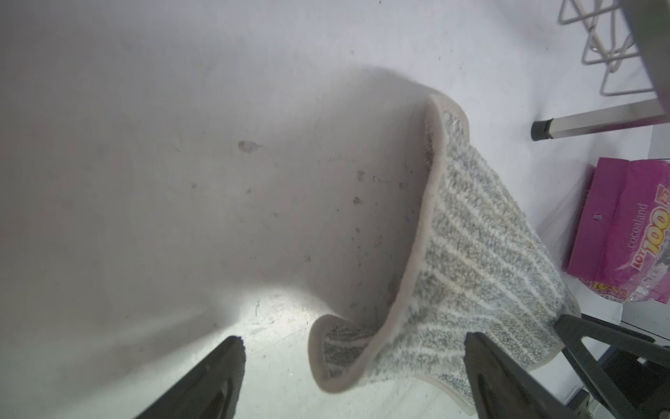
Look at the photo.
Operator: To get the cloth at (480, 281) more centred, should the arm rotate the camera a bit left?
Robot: No.
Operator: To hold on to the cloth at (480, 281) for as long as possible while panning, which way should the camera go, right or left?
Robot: Right.
